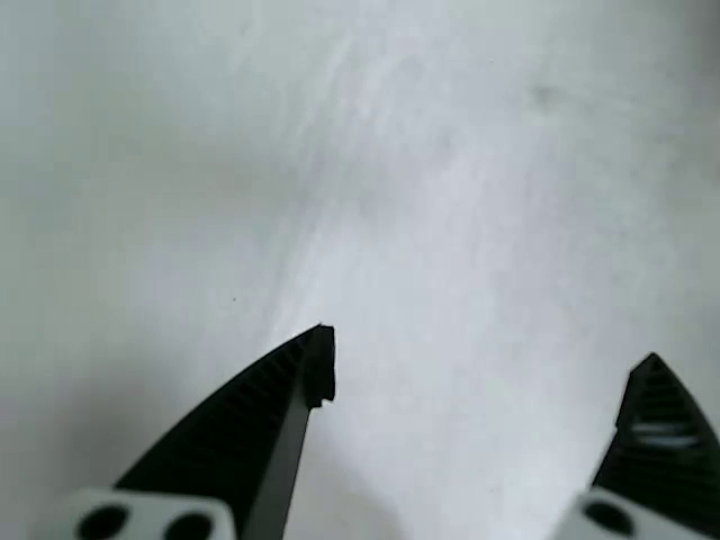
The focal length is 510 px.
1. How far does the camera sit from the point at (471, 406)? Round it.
It's roughly 21 cm from the lens.
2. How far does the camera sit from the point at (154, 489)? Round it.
It's roughly 8 cm from the lens.
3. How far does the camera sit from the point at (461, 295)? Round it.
It's roughly 20 cm from the lens.
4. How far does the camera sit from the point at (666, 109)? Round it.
It's roughly 20 cm from the lens.
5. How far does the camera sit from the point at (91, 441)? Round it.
It's roughly 21 cm from the lens.
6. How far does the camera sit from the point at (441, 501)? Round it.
It's roughly 21 cm from the lens.
